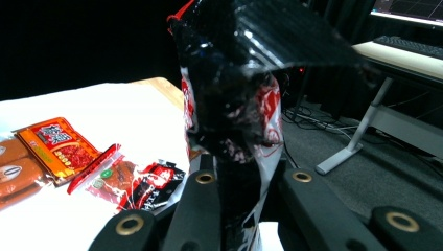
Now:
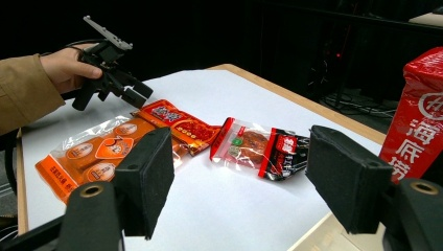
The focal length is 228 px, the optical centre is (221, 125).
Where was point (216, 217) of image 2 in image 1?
out of view
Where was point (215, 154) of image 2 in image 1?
[76, 187]
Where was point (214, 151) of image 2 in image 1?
[75, 183]
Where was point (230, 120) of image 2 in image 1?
[114, 147]
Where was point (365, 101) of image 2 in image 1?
[323, 117]
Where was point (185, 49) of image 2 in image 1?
[142, 53]
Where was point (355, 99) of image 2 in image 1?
[315, 114]
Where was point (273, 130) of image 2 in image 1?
[154, 162]
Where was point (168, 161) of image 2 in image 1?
on the gripper
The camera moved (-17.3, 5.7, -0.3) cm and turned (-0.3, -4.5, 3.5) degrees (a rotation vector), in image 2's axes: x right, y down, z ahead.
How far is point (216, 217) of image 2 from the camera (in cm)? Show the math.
In image 1: out of view, so can't triangulate
Depth by eye ≈ 28.4 cm
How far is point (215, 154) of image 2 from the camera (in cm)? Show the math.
In image 1: (76, 187)
Lens distortion: small
With the camera's turn undone = (76, 187) rotated by (0.3, 4.5, -3.5) degrees = (104, 191)
Shift in x = 104 - 215 = -111 px
Pixels from centre = 104 - 221 = -117 px
Depth = (focal length * move right - pixels from centre * move ahead) / shift = (228 * (-17.3) - (-117) * (-0.3)) / (-111) = (-3944.4 - 35.1) / (-111) = -3979.5 / (-111) = 35.9 cm
